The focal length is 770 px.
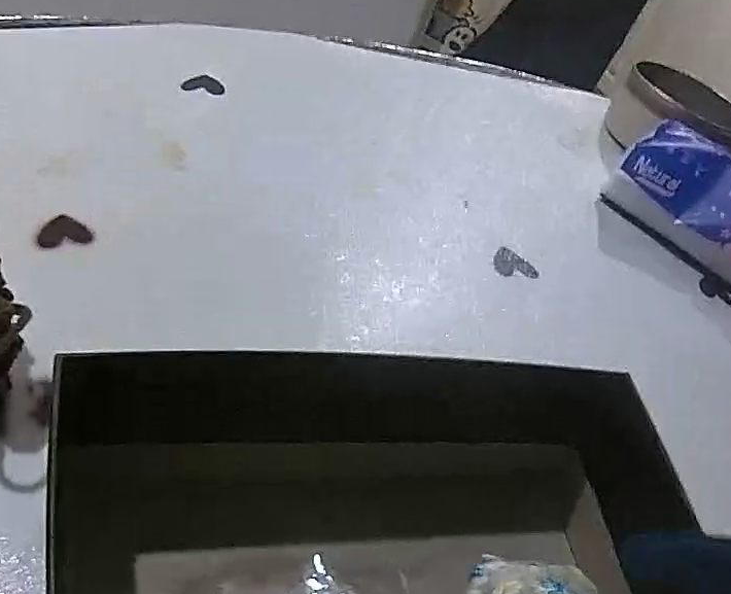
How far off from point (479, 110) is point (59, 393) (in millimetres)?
424

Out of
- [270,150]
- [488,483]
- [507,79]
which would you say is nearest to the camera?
[488,483]

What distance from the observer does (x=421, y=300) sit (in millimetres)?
381

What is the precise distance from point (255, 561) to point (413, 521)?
0.06 metres

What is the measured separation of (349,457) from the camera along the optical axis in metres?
0.27

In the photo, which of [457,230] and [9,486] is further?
[457,230]

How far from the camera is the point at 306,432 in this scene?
0.26 metres

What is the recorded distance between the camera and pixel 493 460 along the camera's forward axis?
28.9cm

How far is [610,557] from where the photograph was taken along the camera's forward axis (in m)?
0.27

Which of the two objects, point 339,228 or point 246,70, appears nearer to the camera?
point 339,228

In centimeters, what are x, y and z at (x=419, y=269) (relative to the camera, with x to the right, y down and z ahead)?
(2.8, -1.5, 39.9)

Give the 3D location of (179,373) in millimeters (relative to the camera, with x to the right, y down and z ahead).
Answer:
(-56, 21, 226)

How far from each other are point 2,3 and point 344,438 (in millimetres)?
1068

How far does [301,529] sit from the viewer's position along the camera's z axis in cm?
25.9

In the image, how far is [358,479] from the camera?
0.909 ft

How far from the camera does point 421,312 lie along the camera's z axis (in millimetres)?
374

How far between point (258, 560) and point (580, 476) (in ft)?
0.43

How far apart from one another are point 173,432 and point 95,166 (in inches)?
8.30

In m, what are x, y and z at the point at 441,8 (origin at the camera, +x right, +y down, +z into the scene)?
(0.124, -0.519, 1.291)

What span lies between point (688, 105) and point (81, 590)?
54.5 cm

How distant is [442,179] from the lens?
47.2 centimetres

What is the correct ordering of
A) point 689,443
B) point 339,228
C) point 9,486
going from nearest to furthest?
point 9,486 → point 689,443 → point 339,228

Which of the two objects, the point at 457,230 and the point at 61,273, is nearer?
the point at 61,273
